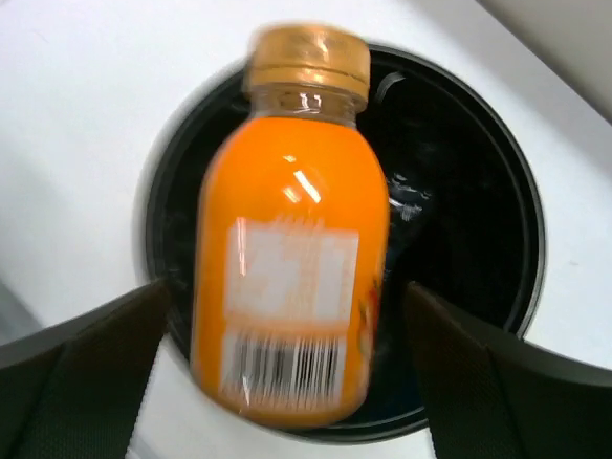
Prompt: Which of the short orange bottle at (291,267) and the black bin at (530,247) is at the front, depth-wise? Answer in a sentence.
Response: Checking the short orange bottle at (291,267) against the black bin at (530,247), the one with less depth is the short orange bottle.

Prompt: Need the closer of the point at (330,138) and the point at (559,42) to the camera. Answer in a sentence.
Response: Of the point at (330,138) and the point at (559,42), the lower depth value goes to the point at (330,138).

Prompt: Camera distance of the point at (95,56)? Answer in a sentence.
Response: The estimated depth of the point at (95,56) from the camera is 53.7cm.

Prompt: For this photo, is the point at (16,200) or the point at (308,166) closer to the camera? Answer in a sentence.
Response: Of the point at (308,166) and the point at (16,200), the one nearer the lens is the point at (308,166).

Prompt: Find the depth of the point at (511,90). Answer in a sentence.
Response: The distance from the camera to the point at (511,90) comes out to 54.6cm.

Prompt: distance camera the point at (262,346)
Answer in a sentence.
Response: The point at (262,346) appears at a camera distance of 11.7cm.

